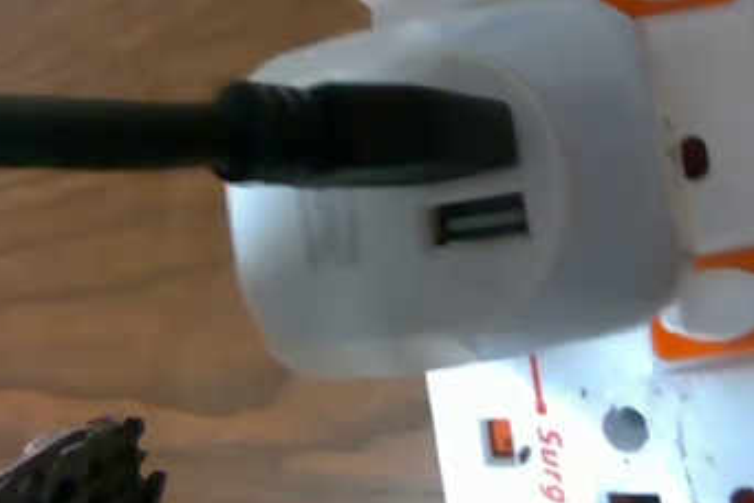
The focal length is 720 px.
the strip horizontal side vs hand:
right
the white adapter alignment move from the tool axis:
left by 0.001 meters, up by 0.032 meters
camera depth of the strip:
0.114 meters
